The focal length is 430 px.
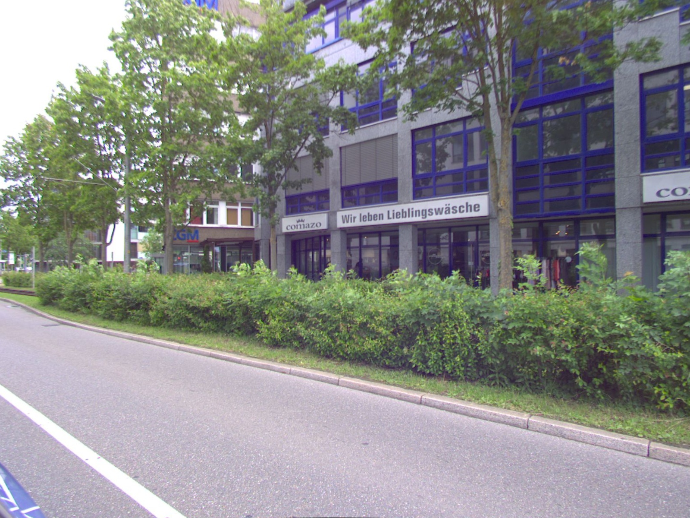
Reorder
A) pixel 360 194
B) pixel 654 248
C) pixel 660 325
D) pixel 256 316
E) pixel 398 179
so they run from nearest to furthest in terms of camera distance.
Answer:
1. pixel 660 325
2. pixel 256 316
3. pixel 654 248
4. pixel 398 179
5. pixel 360 194

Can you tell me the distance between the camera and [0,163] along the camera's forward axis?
33.5 m

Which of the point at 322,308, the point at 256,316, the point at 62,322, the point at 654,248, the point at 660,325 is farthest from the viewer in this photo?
the point at 654,248

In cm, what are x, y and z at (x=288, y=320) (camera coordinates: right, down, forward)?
(-99, 104, 750)

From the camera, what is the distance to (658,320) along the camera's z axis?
172 inches

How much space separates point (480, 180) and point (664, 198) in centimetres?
540

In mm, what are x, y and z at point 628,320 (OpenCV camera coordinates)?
(2749, 576, 4230)

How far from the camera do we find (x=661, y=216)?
14.5 metres

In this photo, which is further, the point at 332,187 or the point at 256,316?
the point at 332,187

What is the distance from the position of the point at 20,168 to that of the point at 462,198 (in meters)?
34.6

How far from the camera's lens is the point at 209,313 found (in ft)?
29.9

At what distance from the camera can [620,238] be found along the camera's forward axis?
41.5 ft

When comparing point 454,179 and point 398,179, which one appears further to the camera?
point 398,179

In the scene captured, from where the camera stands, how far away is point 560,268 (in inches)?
617

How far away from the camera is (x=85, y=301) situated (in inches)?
534

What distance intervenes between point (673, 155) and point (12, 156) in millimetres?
42862

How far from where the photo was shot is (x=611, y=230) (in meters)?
15.5

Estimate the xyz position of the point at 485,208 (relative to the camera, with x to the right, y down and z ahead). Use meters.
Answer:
(4.88, -1.70, 14.99)

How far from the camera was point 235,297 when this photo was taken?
833 centimetres

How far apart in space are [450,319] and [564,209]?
1084cm

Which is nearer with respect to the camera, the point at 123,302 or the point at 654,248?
the point at 123,302

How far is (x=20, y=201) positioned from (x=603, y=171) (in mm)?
39505

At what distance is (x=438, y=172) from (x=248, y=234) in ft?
64.3
